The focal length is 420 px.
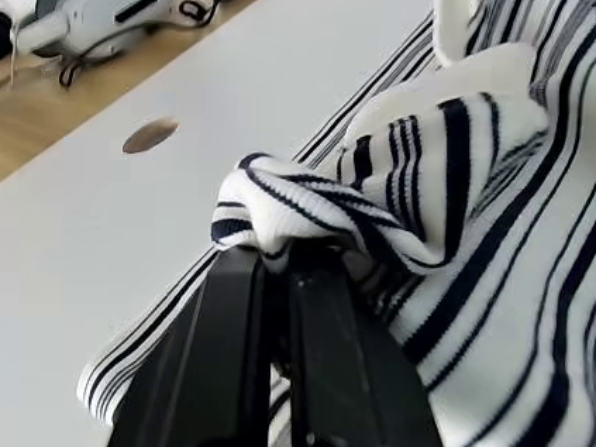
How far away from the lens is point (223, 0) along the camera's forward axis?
0.627 metres

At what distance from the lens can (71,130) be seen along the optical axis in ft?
1.498

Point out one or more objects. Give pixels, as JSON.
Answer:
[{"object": "striped T-shirt", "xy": [541, 189]}]

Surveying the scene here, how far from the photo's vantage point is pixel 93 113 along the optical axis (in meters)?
0.472

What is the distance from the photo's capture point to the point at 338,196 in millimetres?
77

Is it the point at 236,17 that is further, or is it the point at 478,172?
the point at 236,17

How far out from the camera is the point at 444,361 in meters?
0.095

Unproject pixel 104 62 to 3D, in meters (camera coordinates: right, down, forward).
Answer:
(-0.278, -0.231, 0.615)

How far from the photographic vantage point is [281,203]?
7.8 centimetres

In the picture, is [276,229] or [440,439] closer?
[440,439]

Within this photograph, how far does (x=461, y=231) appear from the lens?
9.7cm

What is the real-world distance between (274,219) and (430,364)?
49mm

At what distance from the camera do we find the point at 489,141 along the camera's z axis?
0.103 meters

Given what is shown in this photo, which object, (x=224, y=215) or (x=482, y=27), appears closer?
(x=224, y=215)

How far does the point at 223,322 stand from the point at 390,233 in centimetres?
3.5

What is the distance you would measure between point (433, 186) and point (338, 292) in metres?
0.040

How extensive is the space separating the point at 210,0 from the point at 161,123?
32.9 cm

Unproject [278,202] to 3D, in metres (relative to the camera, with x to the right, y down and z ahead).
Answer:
(-0.004, -0.004, 0.079)
